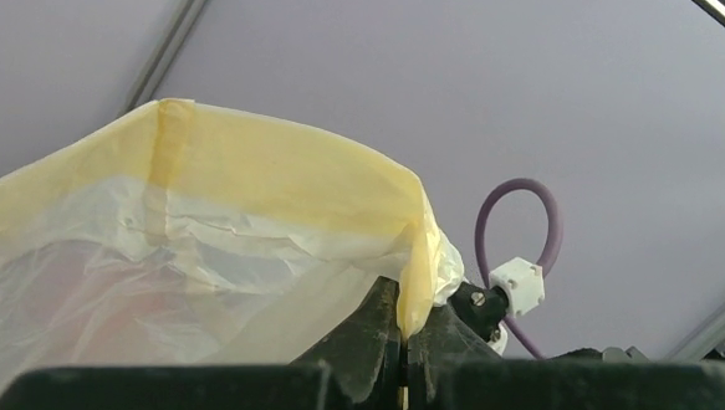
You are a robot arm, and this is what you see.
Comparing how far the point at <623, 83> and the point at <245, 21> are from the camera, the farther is the point at <245, 21>.
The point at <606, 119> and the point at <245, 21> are 61.0 centimetres apart.
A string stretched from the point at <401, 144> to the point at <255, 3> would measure 33.5 centimetres.
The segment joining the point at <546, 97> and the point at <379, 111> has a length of 27.1 centimetres.
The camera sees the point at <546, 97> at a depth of 82.2 centimetres.
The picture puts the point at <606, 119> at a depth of 80.5 centimetres.
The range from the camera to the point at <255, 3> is 90.7 centimetres.
